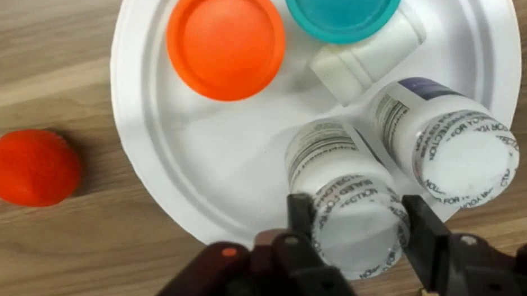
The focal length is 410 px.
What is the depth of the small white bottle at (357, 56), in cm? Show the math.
Real span ≈ 5.4 cm
Edge pixels: (325, 85), (412, 11)
Apparent span = √((412 - 325)² + (85 - 11)²) = 114 px
Depth = focal length · real span / apparent span = 410 · 5.4 / 114 = 19.4 cm
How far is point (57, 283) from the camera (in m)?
0.284
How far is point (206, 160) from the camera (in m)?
0.252
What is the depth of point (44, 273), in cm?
28.1
